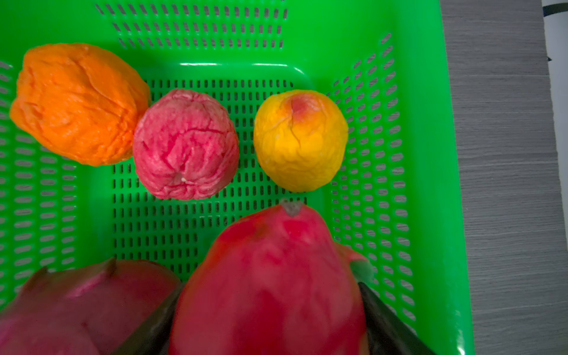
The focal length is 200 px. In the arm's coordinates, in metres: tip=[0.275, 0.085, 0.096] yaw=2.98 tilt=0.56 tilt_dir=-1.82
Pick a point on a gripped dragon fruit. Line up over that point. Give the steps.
Gripped dragon fruit: at (270, 277)
Where the gripper would land: (275, 292)
Offset right in the image ≈ -0.004 m
Offset up in the image ≈ 0.019 m
Image right, in the arm's axes = (cos(yaw), sin(yaw)) = (cos(2.98), sin(2.98)) = (-0.987, 0.161)
Image up, in the arm's axes = (-sin(yaw), cos(yaw)) = (-0.161, -0.987)
Move = offset right × image right + offset up × image up = -0.004 × (-0.987, 0.161) + 0.019 × (-0.161, -0.987) = (0.001, -0.019) m
Target = tip + move = (0.275, 0.085) + (0.001, -0.019) = (0.276, 0.066) m
Distance to move = √(0.001² + (-0.019)²) = 0.019 m
Already lined up (within 0.02 m)? 0.019 < 0.02, so yes
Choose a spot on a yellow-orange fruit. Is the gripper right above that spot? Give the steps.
Yellow-orange fruit: at (301, 140)
Where the gripper would land: (275, 292)
Offset right in the image ≈ 0.015 m
Offset up in the image ≈ 0.073 m
Image right, in the arm's axes = (cos(yaw), sin(yaw)) = (cos(2.98), sin(2.98)) = (-0.987, 0.161)
Image up, in the arm's axes = (-sin(yaw), cos(yaw)) = (-0.161, -0.987)
Move = offset right × image right + offset up × image up = 0.015 × (-0.987, 0.161) + 0.073 × (-0.161, -0.987) = (-0.027, -0.070) m
Target = tip + move = (0.275, 0.085) + (-0.027, -0.070) = (0.248, 0.015) m
Distance to move = √((-0.027)² + (-0.070)²) = 0.075 m
Lined up (within 0.02 m)? 0.075 ≥ 0.02, so no
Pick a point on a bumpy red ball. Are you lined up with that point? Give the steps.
Bumpy red ball: at (185, 144)
Where the gripper would land: (275, 292)
Offset right in the image ≈ -0.050 m
Offset up in the image ≈ 0.069 m
Image right, in the arm's axes = (cos(yaw), sin(yaw)) = (cos(2.98), sin(2.98)) = (-0.987, 0.161)
Image up, in the arm's axes = (-sin(yaw), cos(yaw)) = (-0.161, -0.987)
Move = offset right × image right + offset up × image up = -0.050 × (-0.987, 0.161) + 0.069 × (-0.161, -0.987) = (0.038, -0.076) m
Target = tip + move = (0.275, 0.085) + (0.038, -0.076) = (0.313, 0.009) m
Distance to move = √(0.038² + (-0.076)²) = 0.085 m
Lined up (within 0.02 m)? 0.085 ≥ 0.02, so no
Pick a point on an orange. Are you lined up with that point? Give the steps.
Orange: at (80, 104)
Where the gripper would land: (275, 292)
Offset right in the image ≈ -0.110 m
Offset up in the image ≈ 0.089 m
Image right, in the arm's axes = (cos(yaw), sin(yaw)) = (cos(2.98), sin(2.98)) = (-0.987, 0.161)
Image up, in the arm's axes = (-sin(yaw), cos(yaw)) = (-0.161, -0.987)
Move = offset right × image right + offset up × image up = -0.110 × (-0.987, 0.161) + 0.089 × (-0.161, -0.987) = (0.094, -0.106) m
Target = tip + move = (0.275, 0.085) + (0.094, -0.106) = (0.369, -0.021) m
Distance to move = √(0.094² + (-0.106)²) = 0.142 m
Lined up (within 0.02 m)? 0.142 ≥ 0.02, so no
